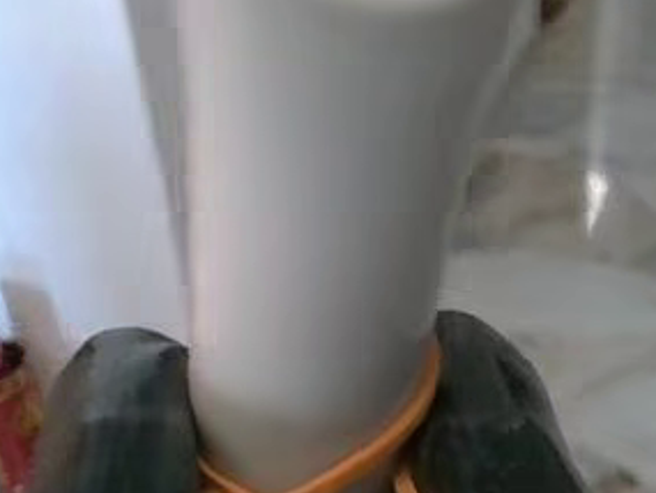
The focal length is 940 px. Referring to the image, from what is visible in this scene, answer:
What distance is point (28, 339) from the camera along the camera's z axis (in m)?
1.173

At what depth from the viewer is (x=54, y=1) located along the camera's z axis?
2.906 feet

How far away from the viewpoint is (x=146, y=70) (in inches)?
35.32

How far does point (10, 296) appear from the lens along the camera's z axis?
1141 millimetres

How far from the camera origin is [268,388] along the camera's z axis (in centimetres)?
7.0

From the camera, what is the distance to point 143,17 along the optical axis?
2.896ft

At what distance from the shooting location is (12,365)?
3.557ft

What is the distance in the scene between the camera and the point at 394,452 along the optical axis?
0.074 meters

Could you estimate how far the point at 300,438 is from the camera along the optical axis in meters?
0.071
